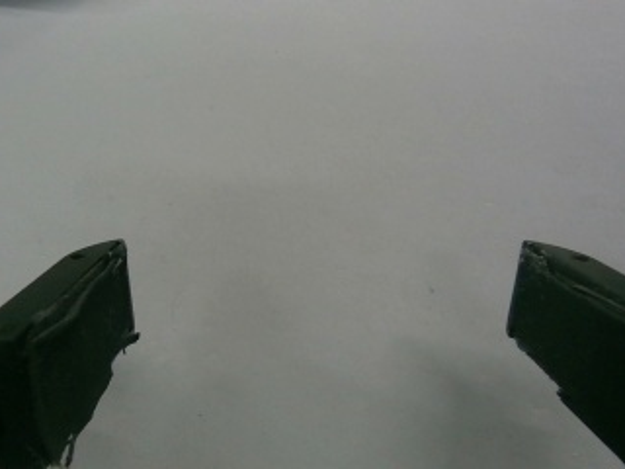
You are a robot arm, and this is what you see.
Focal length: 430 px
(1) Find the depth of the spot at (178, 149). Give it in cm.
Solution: 16.6 cm
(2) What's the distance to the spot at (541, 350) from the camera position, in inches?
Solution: 3.3 in
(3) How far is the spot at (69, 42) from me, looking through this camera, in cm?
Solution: 20.8 cm
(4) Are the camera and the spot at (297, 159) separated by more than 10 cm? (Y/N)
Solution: Y
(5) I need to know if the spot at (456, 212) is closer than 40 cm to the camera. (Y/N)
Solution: Y
